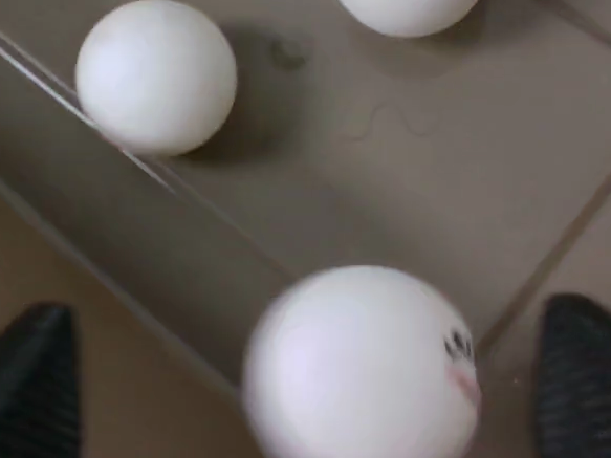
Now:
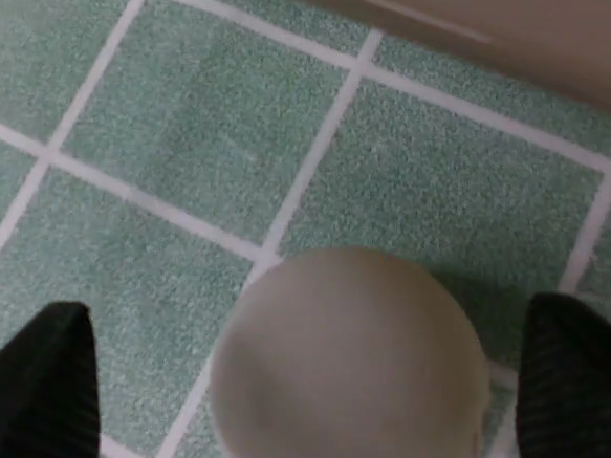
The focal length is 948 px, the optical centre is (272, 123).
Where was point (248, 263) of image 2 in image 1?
hidden
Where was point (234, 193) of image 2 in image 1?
hidden
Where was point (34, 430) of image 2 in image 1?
on the gripper
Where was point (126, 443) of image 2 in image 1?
out of view
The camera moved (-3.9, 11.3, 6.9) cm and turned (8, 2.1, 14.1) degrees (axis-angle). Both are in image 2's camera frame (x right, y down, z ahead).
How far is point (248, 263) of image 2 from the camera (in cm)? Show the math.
Same point in image 1: hidden, so can't triangulate
Depth by eye ~ 18.9 cm
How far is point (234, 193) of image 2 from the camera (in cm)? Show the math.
Same point in image 1: hidden, so can't triangulate
Depth by eye ~ 19.5 cm
